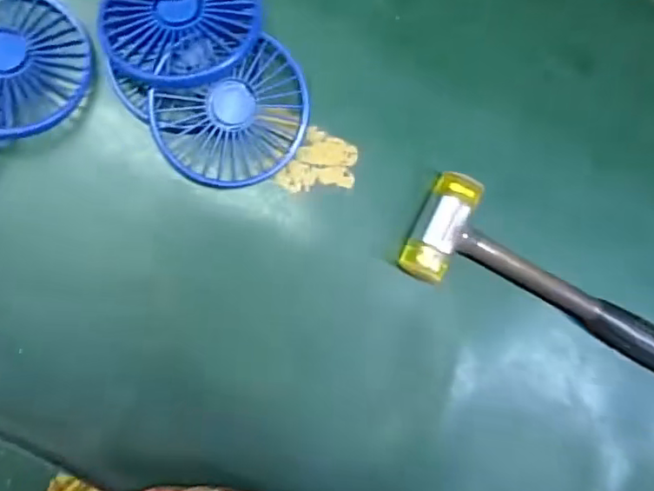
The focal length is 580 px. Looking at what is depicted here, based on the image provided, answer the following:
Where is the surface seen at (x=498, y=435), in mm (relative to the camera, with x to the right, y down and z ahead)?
(93, 104, 370)

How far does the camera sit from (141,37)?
0.283 metres

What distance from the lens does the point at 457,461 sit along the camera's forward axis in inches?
14.35

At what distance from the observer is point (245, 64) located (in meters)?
0.298

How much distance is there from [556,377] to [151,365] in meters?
0.232

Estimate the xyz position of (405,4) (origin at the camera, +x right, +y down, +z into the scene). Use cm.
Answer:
(4.6, -14.7, 33.9)

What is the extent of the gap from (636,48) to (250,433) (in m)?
0.327

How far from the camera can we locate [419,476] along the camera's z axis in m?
0.354

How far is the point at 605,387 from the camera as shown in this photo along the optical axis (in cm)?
37.6

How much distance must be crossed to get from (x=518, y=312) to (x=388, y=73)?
161mm

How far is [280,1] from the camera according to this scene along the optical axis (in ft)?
1.071

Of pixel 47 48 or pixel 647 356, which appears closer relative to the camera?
pixel 47 48

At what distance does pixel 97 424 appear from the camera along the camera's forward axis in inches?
12.14

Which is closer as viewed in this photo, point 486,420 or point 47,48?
point 47,48

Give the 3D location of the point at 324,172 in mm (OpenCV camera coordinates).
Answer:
(-4, -44, 331)

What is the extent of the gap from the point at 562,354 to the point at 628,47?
7.52 inches

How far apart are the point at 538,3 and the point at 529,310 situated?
18.7 cm

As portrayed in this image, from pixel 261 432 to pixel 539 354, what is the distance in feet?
0.547

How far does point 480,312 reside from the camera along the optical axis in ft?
1.211

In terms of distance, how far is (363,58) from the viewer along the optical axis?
1.127 ft

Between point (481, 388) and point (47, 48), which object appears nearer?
point (47, 48)
